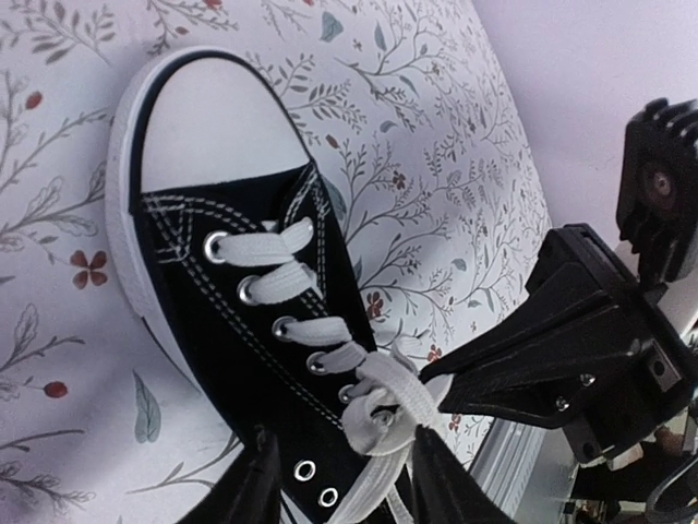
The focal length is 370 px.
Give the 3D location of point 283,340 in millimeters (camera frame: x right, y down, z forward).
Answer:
(-20, 27, 115)

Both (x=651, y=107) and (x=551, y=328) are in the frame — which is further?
(x=551, y=328)

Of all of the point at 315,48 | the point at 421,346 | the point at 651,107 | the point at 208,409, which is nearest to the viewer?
the point at 651,107

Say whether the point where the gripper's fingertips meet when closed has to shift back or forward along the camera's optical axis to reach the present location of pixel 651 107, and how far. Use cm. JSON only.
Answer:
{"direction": "back", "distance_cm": 1.9}

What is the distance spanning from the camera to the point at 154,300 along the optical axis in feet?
0.320

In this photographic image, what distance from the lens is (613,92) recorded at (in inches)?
18.48

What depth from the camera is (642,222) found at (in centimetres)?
9.5

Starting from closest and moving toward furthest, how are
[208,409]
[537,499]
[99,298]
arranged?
[99,298] < [208,409] < [537,499]

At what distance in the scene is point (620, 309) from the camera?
0.113 metres

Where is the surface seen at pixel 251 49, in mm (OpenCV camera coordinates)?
(-48, -105, 165)

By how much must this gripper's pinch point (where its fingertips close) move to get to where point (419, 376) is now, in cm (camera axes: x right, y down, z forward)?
(2.6, -0.9, 3.3)

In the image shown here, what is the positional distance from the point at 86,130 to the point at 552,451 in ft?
2.254

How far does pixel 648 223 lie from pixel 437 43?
33.2 cm

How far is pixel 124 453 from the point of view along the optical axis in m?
0.101

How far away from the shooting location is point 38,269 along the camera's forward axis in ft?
0.298

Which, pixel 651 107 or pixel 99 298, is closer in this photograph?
pixel 651 107

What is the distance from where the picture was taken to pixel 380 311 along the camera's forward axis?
210 millimetres

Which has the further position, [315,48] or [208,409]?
[315,48]

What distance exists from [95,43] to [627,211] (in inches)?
8.12

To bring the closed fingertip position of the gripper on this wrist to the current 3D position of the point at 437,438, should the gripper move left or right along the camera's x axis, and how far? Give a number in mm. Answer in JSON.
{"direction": "right", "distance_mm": 22}

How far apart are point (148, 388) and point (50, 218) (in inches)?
2.64

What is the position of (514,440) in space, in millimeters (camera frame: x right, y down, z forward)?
(189, 207, 356)

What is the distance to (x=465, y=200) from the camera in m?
0.319

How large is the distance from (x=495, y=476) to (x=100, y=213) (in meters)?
0.393

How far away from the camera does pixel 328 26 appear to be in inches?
8.41

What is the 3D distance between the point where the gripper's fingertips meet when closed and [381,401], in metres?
0.019

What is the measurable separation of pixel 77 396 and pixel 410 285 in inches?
7.65
